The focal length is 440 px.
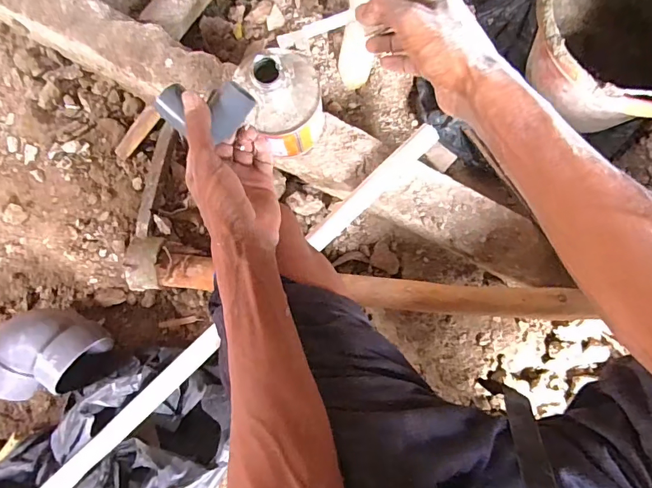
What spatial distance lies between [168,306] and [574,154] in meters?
0.542

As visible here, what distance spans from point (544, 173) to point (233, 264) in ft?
0.806

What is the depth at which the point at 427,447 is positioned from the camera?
1.148ft

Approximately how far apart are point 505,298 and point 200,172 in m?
0.379

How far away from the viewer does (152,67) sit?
1.946 feet

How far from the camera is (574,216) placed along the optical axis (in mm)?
298

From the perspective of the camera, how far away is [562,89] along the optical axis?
56.2 cm

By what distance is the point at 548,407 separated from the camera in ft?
1.913

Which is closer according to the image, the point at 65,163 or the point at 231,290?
the point at 231,290

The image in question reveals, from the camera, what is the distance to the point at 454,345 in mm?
597

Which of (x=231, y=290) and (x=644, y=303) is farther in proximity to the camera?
(x=231, y=290)

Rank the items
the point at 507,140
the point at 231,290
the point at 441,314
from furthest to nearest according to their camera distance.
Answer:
the point at 441,314 > the point at 231,290 > the point at 507,140

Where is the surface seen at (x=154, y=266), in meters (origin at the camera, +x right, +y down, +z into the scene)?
(-0.228, 0.029, 0.587)

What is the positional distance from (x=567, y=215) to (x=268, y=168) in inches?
10.84

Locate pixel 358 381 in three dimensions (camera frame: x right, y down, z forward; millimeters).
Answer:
(28, 117, 376)

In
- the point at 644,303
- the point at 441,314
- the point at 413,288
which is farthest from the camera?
the point at 441,314

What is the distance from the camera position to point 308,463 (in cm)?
31.3

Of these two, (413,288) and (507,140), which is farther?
(413,288)

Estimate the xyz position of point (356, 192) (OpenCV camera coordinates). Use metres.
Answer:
(0.039, -0.067, 0.571)

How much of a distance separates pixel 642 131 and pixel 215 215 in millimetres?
664

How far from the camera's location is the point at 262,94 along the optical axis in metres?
0.497

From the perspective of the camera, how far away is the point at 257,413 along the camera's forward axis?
12.76 inches

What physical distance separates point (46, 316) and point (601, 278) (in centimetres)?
64.3
